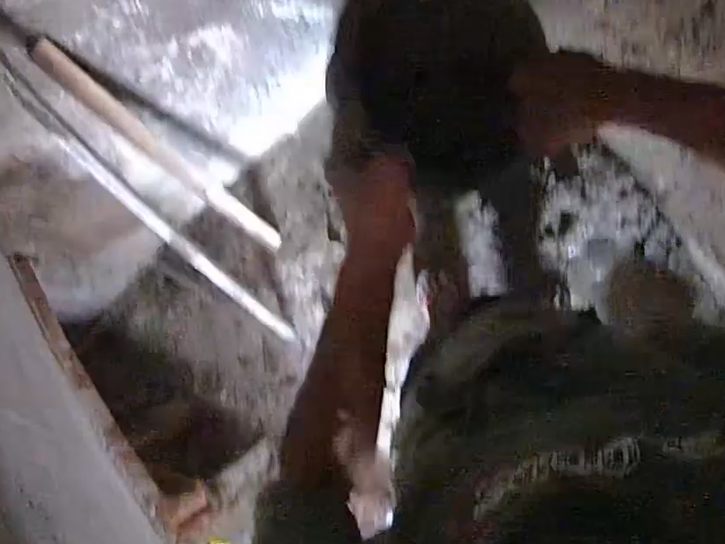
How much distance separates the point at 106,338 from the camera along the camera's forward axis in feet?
5.983

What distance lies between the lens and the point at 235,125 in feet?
4.577

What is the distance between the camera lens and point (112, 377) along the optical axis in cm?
183.7

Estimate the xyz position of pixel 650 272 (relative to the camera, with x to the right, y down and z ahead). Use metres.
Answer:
(0.802, 0.015, 1.350)

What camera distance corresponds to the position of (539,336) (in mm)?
527

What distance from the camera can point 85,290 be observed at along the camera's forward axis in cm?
153.6

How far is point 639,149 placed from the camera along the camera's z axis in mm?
1161

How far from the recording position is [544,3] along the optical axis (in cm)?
95.8

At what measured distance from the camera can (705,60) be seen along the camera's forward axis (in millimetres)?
617

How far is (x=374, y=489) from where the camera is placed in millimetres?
446
